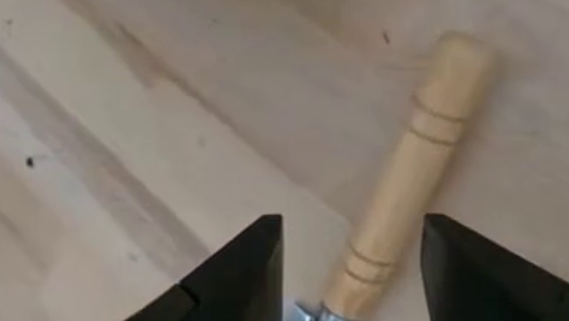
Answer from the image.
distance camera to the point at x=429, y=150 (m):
0.148
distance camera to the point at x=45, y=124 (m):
0.248
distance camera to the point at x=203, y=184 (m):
0.211
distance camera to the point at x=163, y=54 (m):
0.211
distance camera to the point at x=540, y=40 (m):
0.148
